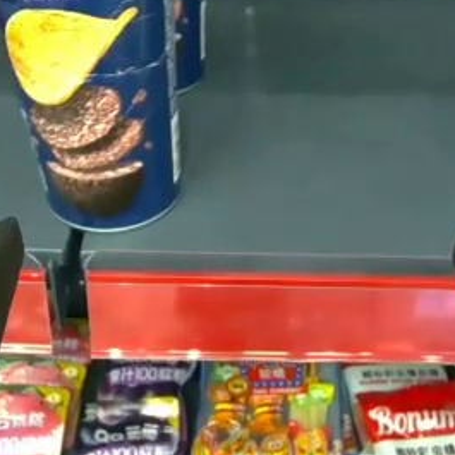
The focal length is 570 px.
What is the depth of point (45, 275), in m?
0.25
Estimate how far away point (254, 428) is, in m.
0.62
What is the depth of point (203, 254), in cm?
24.9
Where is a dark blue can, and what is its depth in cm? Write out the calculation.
Location: (95, 86)
Endpoints: (20, 90), (176, 85)
Size in pixels = sqrt((176 - 20)**2 + (90 - 85)**2) = 156 px
Physical size ~ 6.1 cm
Depth = focal length * physical size / size in pixels = 570 * 6.1 / 156 = 22.3 cm
